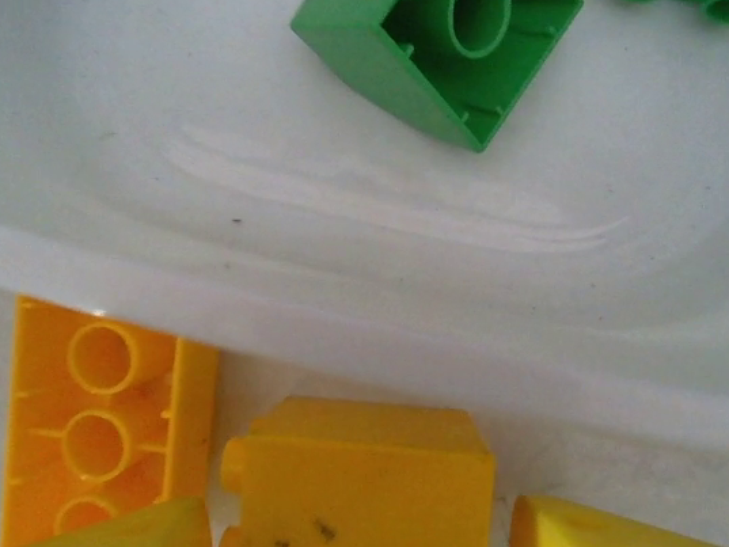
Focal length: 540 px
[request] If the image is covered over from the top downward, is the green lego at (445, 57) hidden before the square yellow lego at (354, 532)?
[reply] Yes.
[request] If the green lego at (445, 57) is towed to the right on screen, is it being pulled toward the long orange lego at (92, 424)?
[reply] No.
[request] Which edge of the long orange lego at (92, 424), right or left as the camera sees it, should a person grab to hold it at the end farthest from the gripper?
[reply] Left.
